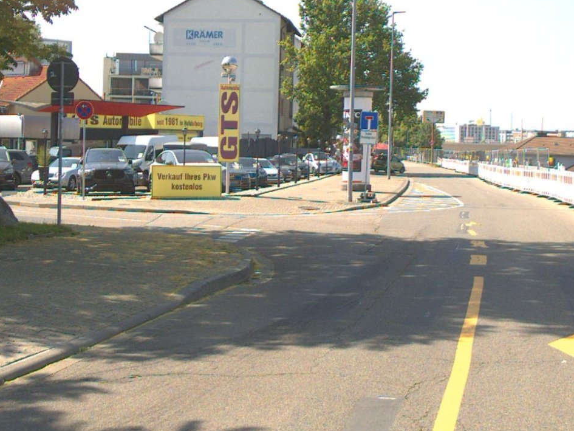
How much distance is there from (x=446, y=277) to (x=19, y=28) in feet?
30.8

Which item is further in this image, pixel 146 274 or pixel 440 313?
pixel 146 274

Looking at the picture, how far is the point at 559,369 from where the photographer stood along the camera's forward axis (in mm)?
7657

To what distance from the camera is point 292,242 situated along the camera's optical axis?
709 inches

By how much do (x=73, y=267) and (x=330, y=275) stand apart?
3584mm

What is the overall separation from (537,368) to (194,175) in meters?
26.2

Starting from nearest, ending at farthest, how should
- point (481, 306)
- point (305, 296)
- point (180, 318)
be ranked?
point (180, 318)
point (481, 306)
point (305, 296)

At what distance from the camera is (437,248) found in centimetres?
1730

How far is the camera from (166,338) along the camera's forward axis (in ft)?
29.2

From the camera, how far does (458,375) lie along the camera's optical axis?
24.0 feet

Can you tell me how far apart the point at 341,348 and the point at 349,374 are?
104 centimetres

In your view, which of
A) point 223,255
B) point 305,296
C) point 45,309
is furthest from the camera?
point 223,255

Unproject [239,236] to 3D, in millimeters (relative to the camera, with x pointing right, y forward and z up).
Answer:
(-945, 19246, -389)

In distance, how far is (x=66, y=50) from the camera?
20.5m

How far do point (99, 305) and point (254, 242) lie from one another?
8.38m

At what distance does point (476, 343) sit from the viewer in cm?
870

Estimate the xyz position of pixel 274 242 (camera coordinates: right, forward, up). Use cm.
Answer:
(-25, 1822, -47)

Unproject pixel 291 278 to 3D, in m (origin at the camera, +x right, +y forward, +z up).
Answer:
(0.06, 13.49, -0.81)

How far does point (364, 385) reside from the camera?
23.2ft

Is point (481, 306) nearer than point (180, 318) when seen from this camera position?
No

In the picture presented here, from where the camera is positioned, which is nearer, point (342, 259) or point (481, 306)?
point (481, 306)

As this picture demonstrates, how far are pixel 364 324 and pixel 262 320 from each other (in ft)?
3.36

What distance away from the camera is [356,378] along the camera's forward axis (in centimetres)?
730
